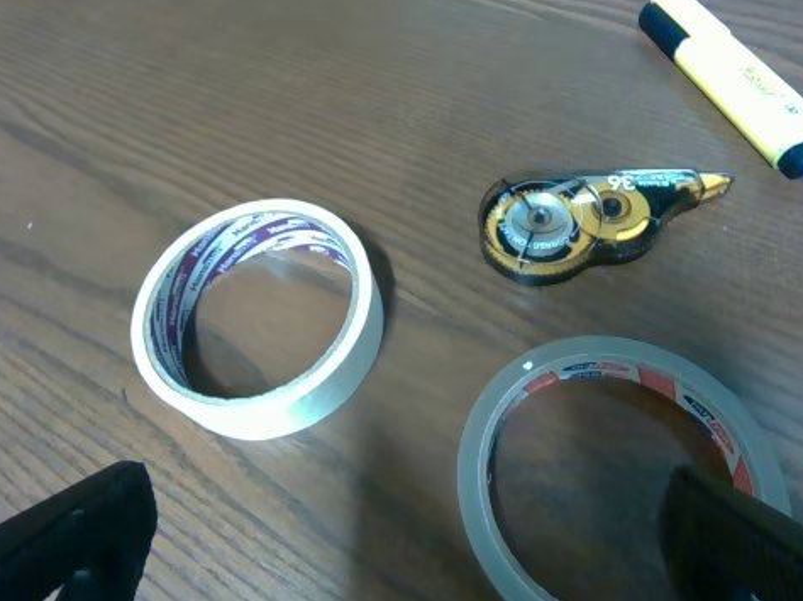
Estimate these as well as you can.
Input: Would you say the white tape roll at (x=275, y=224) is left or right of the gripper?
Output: left
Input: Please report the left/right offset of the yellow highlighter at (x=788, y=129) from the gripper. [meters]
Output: right 0.154
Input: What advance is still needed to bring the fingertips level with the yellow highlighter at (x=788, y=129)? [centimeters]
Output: 15.3
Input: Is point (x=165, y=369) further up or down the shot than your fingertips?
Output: up
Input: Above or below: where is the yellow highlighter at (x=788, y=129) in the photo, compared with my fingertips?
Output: above
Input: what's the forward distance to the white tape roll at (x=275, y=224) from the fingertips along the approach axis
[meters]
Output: 0.146
